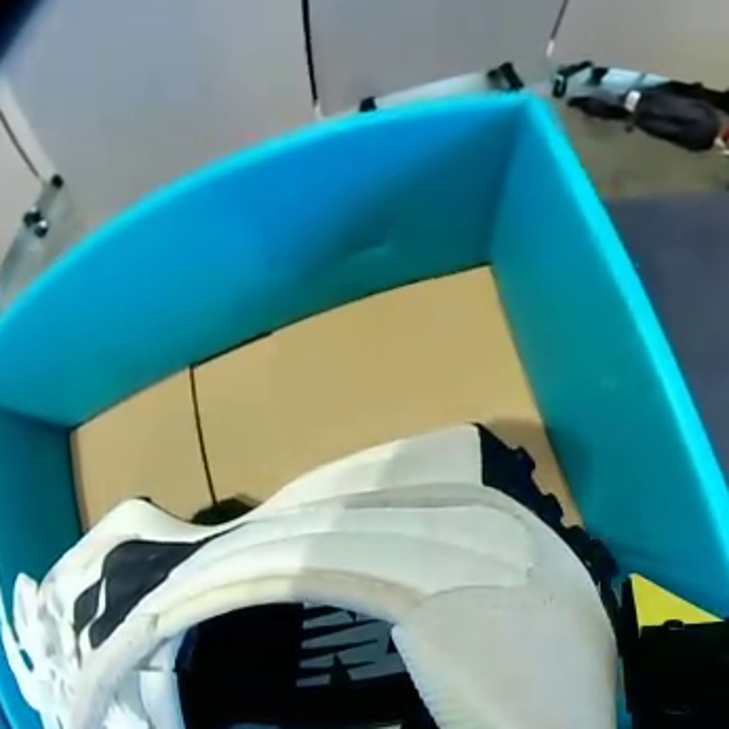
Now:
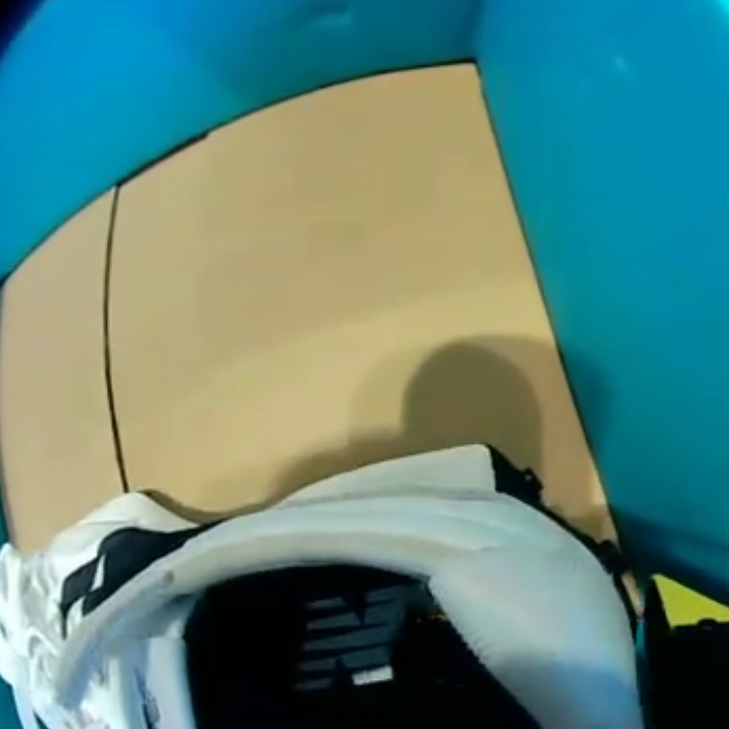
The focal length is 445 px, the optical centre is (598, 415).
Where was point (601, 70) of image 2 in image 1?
[595, 370]
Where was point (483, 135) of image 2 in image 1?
[505, 340]
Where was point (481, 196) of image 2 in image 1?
[510, 397]
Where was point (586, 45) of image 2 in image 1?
[584, 342]
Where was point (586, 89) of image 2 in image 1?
[586, 373]
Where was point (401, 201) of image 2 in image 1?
[451, 404]
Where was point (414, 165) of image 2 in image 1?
[455, 372]
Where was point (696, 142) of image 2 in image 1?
[652, 456]
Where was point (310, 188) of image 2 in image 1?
[377, 392]
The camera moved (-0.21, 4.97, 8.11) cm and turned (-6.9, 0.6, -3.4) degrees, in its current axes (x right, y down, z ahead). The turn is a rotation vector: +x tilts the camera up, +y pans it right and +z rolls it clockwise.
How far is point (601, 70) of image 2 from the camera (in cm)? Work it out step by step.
In image 1: (595, 370)
Lens distortion: too large to triangulate
Depth ~ 8.8 cm
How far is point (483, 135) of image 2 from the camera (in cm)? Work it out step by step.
In image 1: (505, 340)
Lens distortion: too large to triangulate
Depth ~ 17.0 cm
